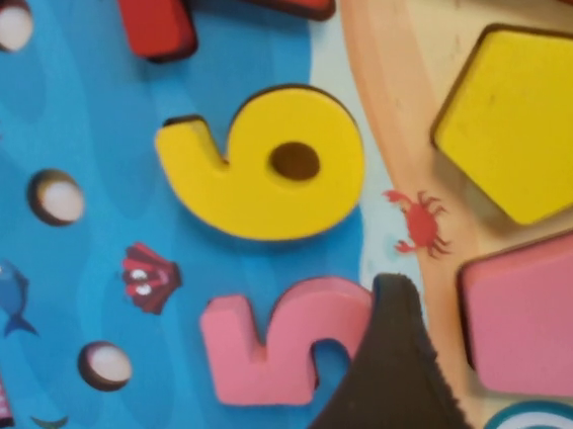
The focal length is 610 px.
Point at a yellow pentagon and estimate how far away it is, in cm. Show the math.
Position in the image: (537, 120)
Opposite edges: (523, 224), (549, 32)
Span in pixels = √((549 − 523)² + (224 − 32)²) = 194 px
True span ≈ 3.5 cm
Depth = focal length × true span ÷ span in pixels = 610 × 3.5 ÷ 194 = 11.0 cm
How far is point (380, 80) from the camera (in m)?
0.12
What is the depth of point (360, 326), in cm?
12.1
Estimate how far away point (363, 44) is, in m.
0.12
